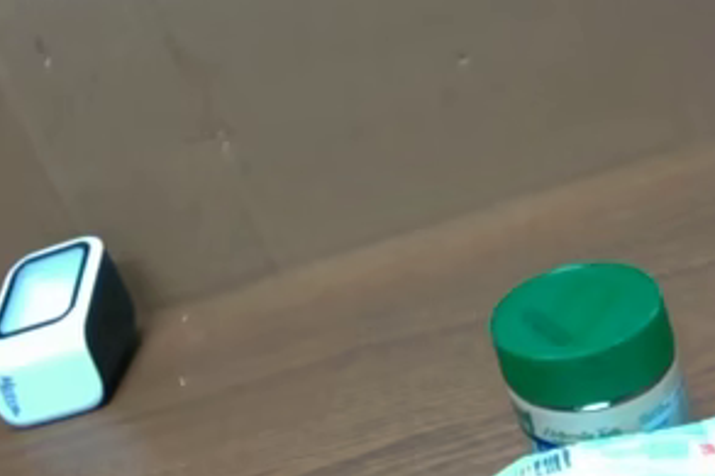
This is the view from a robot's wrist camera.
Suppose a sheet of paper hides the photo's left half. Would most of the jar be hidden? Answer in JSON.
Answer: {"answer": "no"}
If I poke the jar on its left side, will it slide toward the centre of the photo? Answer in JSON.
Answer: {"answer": "no"}
